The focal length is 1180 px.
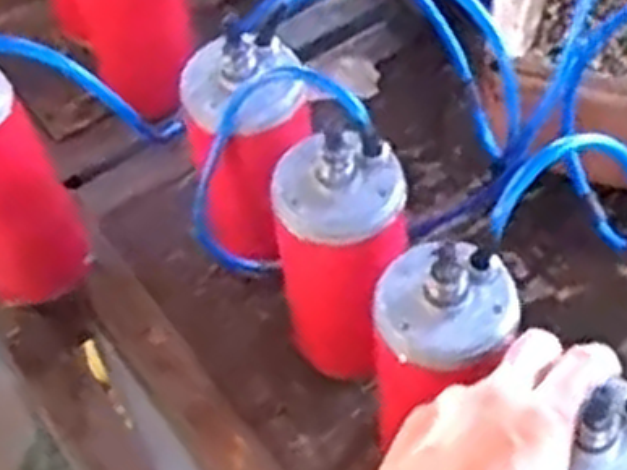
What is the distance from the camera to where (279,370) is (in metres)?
0.765

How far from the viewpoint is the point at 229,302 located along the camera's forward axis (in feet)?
2.663

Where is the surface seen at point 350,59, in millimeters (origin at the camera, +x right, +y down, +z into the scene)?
(30, -139, 931)

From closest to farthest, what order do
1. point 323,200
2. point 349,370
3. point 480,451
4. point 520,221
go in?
1. point 480,451
2. point 323,200
3. point 349,370
4. point 520,221

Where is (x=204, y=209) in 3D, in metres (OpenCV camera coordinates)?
(-0.065, -0.015, 0.713)

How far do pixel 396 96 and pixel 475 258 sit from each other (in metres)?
0.345

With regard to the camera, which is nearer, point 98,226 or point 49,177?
point 49,177

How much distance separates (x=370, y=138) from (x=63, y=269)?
26.6 centimetres

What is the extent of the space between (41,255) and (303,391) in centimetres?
19.6

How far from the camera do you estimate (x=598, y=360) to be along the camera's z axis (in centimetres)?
56.0

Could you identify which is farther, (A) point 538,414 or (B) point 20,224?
(B) point 20,224

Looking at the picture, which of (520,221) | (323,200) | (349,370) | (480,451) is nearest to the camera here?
(480,451)

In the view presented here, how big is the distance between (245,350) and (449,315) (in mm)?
222

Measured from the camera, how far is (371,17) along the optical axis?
95.9cm

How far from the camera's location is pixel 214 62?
2.303 feet

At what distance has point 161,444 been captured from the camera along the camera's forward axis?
29.92 inches

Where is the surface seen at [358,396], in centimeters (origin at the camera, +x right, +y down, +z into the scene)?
(2.9, 10.3, 74.8)

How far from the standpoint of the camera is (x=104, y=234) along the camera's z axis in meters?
0.864

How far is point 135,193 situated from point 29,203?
0.133 m

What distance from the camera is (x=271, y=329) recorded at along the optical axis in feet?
2.576

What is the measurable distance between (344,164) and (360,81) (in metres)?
0.284

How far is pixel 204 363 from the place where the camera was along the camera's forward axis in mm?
788

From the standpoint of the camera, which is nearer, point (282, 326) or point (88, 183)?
point (282, 326)
